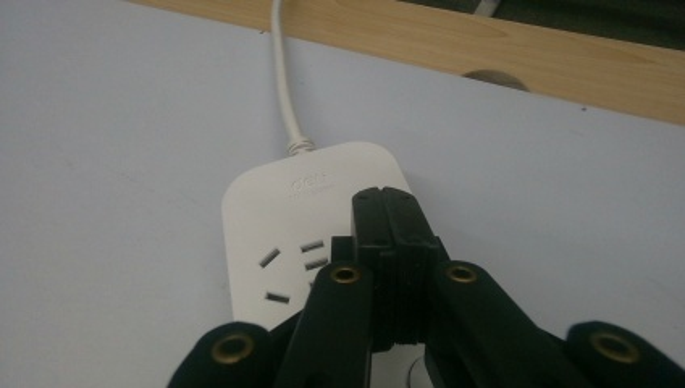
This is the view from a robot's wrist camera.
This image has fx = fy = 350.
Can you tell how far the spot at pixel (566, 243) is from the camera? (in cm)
Approximately 14.2 centimetres.
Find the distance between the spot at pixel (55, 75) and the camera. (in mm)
Approximately 226 millimetres.
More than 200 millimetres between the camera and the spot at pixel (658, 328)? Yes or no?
No.
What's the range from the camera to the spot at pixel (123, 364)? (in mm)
Approximately 128 millimetres.
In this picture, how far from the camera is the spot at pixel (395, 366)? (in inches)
Approximately 3.2 inches.
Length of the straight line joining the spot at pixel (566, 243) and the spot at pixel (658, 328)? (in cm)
Approximately 3.9 centimetres.
